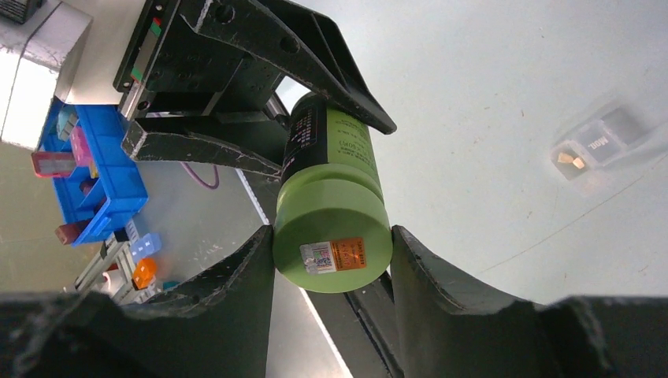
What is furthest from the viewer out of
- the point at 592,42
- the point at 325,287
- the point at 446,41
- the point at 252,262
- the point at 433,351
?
the point at 446,41

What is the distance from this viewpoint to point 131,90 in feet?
0.52

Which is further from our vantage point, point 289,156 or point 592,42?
point 592,42

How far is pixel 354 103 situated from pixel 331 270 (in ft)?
0.30

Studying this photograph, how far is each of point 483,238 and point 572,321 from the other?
387 mm

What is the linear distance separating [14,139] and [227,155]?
92mm

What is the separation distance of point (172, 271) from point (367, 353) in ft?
1.47

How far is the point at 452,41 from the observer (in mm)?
404

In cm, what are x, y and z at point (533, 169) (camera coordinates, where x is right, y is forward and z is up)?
(21.3, 36.4, 2.3)

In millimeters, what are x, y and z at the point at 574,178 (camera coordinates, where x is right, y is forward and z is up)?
(245, 345, 12)

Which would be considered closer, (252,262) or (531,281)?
(252,262)

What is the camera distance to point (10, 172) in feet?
3.64

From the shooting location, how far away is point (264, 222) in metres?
0.56

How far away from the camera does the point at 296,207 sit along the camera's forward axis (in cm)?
12.8

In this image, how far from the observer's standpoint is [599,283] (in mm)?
336

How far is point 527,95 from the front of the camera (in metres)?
0.37

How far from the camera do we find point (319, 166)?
143mm
